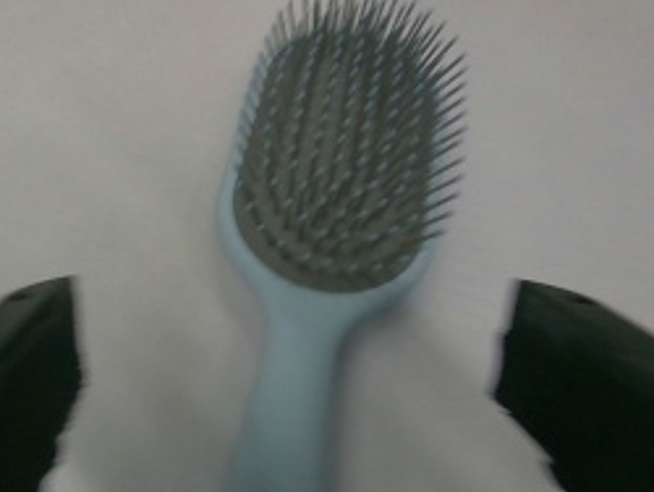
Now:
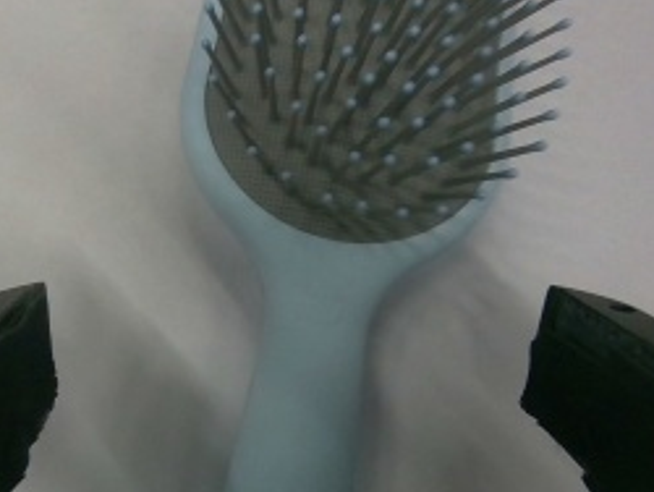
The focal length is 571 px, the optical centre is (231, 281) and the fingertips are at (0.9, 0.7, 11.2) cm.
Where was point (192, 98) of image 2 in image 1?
[224, 198]
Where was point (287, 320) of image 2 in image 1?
[280, 344]
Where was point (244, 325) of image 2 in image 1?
[251, 355]
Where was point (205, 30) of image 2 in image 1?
[235, 157]
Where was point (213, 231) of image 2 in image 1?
[234, 287]
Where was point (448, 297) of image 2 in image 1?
[400, 341]
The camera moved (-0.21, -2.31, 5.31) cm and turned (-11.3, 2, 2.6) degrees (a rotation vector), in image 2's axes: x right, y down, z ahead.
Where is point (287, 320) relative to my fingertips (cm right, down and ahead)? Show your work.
In image 1: (280, 344)
Lens distortion: small
With the camera's turn undone = (280, 344) rotated by (11.3, -2, -2.6) degrees = (260, 229)
Shift in y = 229 - 320 = -91 px
Pixels from centre = 229 - 281 = -52 px
Depth = (focal length · move down - pixels from centre · move ahead) / shift = (571 · (-2.31) - (-52) · 5.31) / (-91) = (-1319.01 - (-276.12)) / (-91) = -1042.89 / (-91) = 11.5 cm
Right of the camera = (x - centre x) · depth / focal length = (287 - 231) · 11.5 / 571 = 1.1 cm
Down from the camera = (y - centre y) · depth / focal length = (320 - 281) · 11.5 / 571 = 0.8 cm
Offset = (right, down, depth) - fingertips = (1.1, 0.8, 11.5) - (0.9, 0.7, 11.2) = (0.2, 0.1, 0.3) cm
If I closed now, would that point be between the fingertips? yes
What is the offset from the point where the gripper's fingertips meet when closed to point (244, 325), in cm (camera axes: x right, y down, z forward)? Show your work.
In image 1: (251, 355)
Lens distortion: small
With the camera's turn undone = (251, 355) rotated by (11.3, -2, -2.6) degrees = (232, 241)
Shift in y = 241 - 325 = -84 px
Pixels from centre = 241 - 281 = -40 px
Depth = (focal length · move down - pixels from centre · move ahead) / shift = (571 · (-2.31) - (-40) · 5.31) / (-84) = (-1319.01 - (-212.4)) / (-84) = -1106.61 / (-84) = 13.2 cm
Right of the camera = (x - centre x) · depth / focal length = (244 - 231) · 13.2 / 571 = 0.3 cm
Down from the camera = (y - centre y) · depth / focal length = (325 - 281) · 13.2 / 571 = 1.0 cm
Offset = (right, down, depth) - fingertips = (0.3, 1.0, 13.2) - (0.9, 0.7, 11.2) = (-0.6, 0.3, 2.0) cm
If I closed now, would that point be between the fingertips? no
